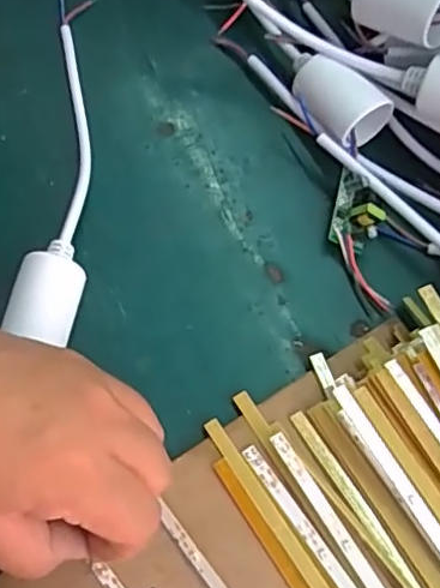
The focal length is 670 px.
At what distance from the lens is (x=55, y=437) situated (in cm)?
20.8

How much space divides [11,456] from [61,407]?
2.2 cm

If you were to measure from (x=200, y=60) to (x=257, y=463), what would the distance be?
0.214m

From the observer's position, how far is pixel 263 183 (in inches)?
13.44

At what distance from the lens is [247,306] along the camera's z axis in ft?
1.028

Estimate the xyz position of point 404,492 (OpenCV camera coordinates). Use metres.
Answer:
(0.073, 0.079, 0.265)

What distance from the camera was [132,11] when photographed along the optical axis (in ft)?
1.230

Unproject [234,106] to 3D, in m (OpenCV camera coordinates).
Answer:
(0.007, -0.096, 0.360)

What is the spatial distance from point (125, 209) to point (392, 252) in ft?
0.429

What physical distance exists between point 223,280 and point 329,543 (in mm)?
125

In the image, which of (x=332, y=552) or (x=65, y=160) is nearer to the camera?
(x=332, y=552)

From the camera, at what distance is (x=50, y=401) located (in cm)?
21.5

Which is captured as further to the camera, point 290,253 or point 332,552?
point 290,253

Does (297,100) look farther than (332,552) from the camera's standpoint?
Yes

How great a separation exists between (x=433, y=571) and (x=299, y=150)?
209 millimetres

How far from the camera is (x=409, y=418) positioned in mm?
278

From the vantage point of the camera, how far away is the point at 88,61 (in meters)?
0.361

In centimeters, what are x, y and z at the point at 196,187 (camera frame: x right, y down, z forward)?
(-1.2, -5.1, 33.6)

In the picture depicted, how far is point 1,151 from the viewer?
13.02 inches

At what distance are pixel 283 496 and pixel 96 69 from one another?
0.774 ft

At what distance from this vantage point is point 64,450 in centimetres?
20.8
